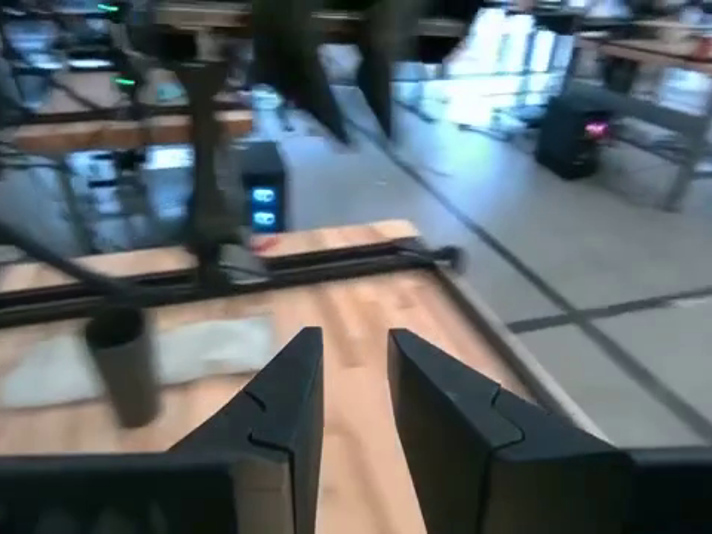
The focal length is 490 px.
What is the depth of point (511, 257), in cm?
254.0
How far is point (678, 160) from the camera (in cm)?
356.4
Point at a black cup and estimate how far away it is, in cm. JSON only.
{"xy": [126, 364], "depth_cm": 50.0}
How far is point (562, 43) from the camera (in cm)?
403.5
